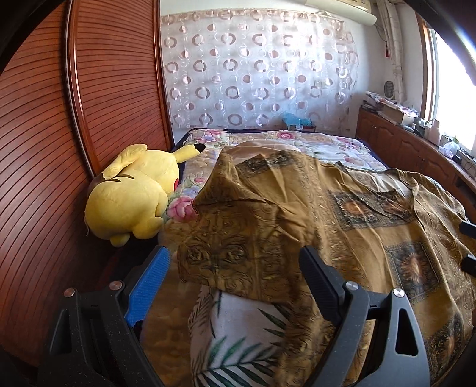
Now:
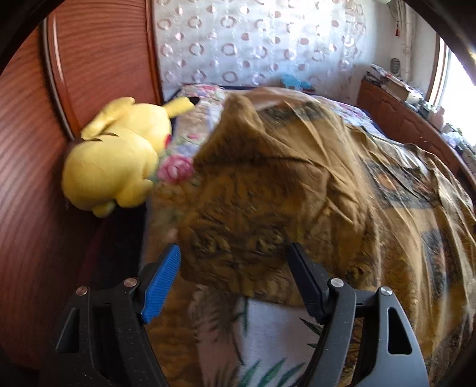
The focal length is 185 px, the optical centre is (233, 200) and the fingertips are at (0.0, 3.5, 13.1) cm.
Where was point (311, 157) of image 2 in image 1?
[270, 196]
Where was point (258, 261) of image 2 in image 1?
[228, 266]
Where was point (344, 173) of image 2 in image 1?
[298, 205]
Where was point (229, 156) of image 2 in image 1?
[214, 199]
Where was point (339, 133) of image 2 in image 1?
[303, 174]
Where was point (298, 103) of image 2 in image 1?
[273, 153]
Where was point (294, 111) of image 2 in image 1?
[267, 161]
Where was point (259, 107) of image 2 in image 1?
[242, 159]
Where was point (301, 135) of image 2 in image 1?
[268, 180]
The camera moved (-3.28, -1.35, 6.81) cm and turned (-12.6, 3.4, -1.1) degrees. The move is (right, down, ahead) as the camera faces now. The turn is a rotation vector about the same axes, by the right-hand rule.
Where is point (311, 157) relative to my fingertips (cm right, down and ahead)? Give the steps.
Match in image 1: (270, 196)
Lens distortion: too large to triangulate
Depth by eye ≈ 14.3 cm
Right of the camera ≈ 6.6 cm
Down from the camera ≈ -3.6 cm
From the fingertips = (right, down, depth) - fingertips = (6.6, -3.6, 14.3) - (0.0, 3.5, 13.1) = (6.6, -7.1, 1.2) cm
Is that point where the fingertips would close? no
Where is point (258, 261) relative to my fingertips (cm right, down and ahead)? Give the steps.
Match in image 1: (228, 266)
Lens distortion: too large to triangulate
Depth by eye ≈ 11.2 cm
Right of the camera ≈ 1.6 cm
Down from the camera ≈ 3.9 cm
From the fingertips = (right, down, depth) - fingertips = (1.6, 3.9, 11.2) - (0.0, 3.5, 13.1) = (1.6, 0.4, -1.9) cm
Is that point where the fingertips would close? yes
